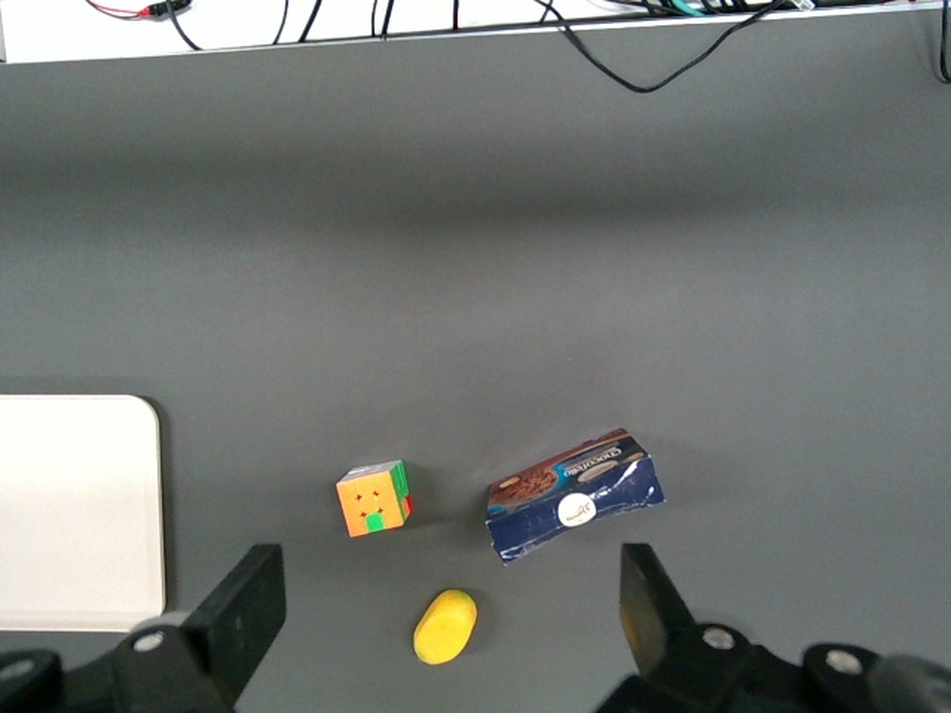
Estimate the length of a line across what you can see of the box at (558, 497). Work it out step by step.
Real span ~ 15.5 cm
Edges: (488, 525), (653, 460)
Span in the image = sqrt((653 - 488)**2 + (525 - 460)**2) = 177 px
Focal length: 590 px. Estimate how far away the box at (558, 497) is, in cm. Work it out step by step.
Depth = focal length * real span / span in the image = 590 * 15.5 / 177 = 51.7 cm
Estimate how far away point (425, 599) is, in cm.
63.4
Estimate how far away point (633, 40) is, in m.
0.607
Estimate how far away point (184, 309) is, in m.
0.629
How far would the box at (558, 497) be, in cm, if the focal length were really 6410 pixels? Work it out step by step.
Depth = focal length * real span / span in the image = 6410 * 15.5 / 177 = 561.3 cm
